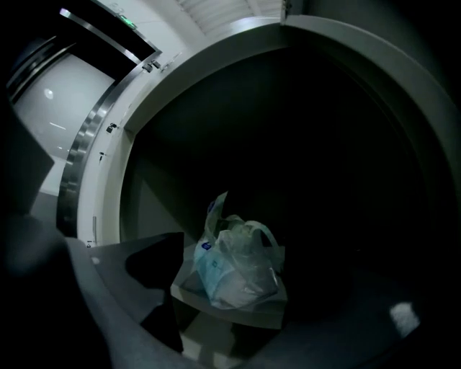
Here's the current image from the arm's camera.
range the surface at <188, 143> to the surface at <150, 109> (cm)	7.7
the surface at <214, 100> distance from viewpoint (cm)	10.7
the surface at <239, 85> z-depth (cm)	9.1
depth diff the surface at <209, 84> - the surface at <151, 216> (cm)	-6.5
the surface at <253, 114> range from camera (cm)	12.6
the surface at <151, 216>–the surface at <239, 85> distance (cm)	22.2
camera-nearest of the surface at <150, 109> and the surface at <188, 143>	surface at <150, 109>
